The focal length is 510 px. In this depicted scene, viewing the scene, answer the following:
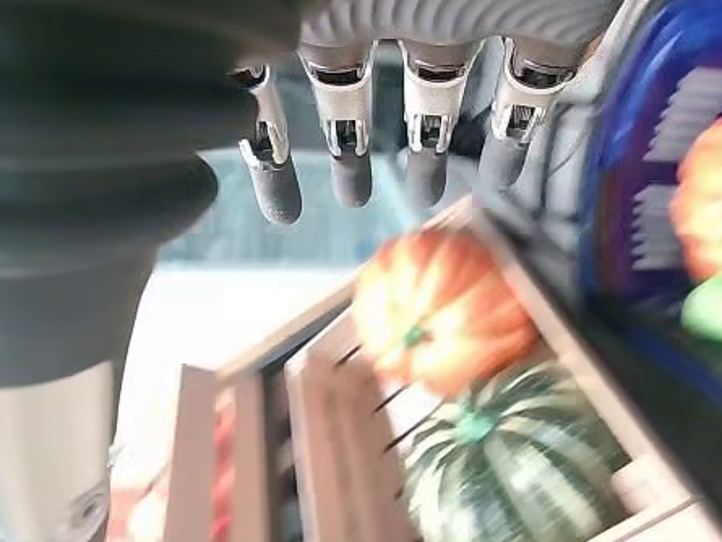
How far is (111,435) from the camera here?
93 mm

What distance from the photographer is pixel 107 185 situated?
6.8cm

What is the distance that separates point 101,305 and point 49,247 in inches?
0.57

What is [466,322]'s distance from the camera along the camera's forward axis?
1.791 ft

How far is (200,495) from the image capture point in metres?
0.577

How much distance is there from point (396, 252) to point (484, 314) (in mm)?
130

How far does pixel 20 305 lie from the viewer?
0.236 feet

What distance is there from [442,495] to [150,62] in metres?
0.459

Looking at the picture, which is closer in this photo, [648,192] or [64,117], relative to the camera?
[64,117]

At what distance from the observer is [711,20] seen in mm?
494

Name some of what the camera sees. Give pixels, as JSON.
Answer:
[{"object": "orange pumpkin", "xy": [434, 314]}]

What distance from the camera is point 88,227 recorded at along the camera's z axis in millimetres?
69

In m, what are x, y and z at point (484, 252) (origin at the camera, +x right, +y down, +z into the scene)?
(0.142, -0.021, 0.583)

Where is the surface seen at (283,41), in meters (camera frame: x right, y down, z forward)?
(-0.010, -0.031, 0.075)

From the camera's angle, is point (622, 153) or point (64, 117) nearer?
point (64, 117)

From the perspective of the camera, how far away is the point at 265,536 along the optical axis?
1.883 feet
